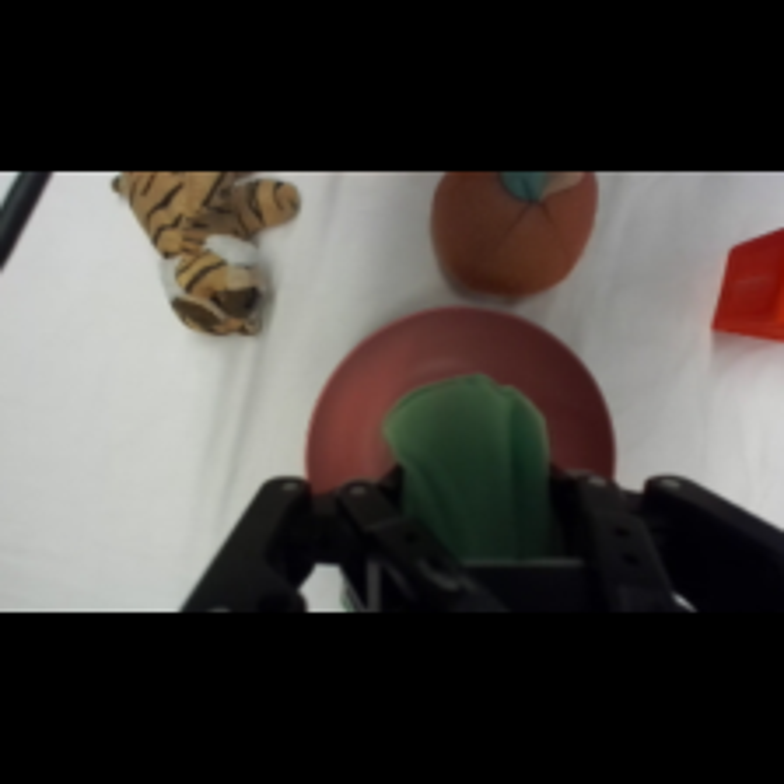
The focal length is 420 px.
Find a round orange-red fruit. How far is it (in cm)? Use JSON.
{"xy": [512, 229], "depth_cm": 22.6}
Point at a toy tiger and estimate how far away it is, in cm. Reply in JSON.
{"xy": [208, 239], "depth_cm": 25.0}
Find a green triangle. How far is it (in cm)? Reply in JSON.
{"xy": [470, 463], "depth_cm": 13.2}
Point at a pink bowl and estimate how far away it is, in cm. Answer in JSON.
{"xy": [358, 393], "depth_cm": 27.1}
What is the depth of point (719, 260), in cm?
28.8
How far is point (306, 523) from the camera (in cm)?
11.1
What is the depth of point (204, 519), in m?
0.315
